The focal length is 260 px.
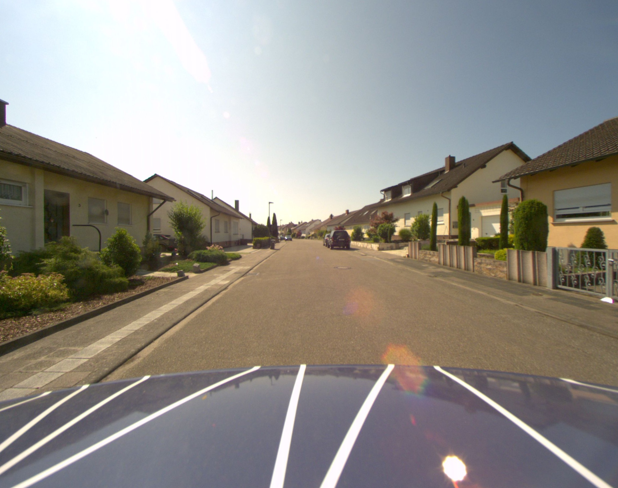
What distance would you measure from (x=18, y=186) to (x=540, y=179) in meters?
19.3

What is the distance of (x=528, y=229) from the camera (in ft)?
28.0

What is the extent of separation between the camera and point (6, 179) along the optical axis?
7475 millimetres

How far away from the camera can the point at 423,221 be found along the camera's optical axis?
21783 mm

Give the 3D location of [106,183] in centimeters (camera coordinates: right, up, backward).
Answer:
(-849, 256, -1060)

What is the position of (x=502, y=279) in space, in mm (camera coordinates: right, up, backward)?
(5948, -1067, -8223)

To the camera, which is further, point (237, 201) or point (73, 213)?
point (237, 201)

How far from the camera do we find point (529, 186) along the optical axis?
11703 mm

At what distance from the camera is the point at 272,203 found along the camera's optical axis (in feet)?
96.1

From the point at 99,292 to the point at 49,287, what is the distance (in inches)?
35.8

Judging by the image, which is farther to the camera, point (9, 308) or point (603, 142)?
point (603, 142)

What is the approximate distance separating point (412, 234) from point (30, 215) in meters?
27.5

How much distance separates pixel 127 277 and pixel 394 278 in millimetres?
8359

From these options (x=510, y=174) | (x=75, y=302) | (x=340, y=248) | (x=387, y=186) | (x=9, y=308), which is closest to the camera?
(x=9, y=308)

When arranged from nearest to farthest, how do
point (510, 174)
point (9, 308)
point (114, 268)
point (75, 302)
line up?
point (9, 308) < point (75, 302) < point (114, 268) < point (510, 174)

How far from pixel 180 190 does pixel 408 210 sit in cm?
2334

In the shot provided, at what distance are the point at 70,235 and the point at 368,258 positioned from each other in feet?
47.6

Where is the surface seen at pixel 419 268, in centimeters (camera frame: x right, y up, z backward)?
(468, -103, -1125)

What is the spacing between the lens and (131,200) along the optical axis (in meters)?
13.9

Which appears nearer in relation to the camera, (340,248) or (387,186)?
(340,248)

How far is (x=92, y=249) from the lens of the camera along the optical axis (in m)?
11.4

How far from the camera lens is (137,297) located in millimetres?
6430

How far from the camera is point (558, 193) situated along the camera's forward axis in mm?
10669
